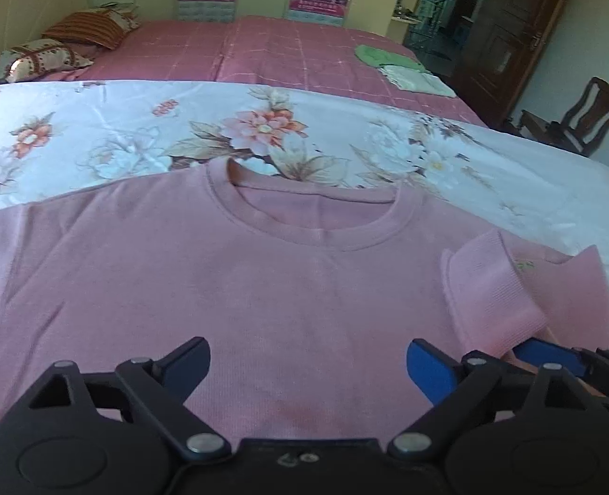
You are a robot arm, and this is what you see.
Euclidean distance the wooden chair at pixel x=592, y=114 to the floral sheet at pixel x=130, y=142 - 272.5 centimeters.
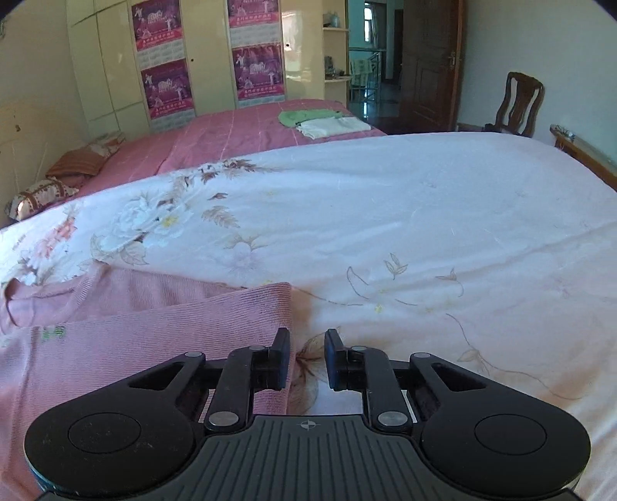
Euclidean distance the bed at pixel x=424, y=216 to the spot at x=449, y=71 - 273.1 centimeters.
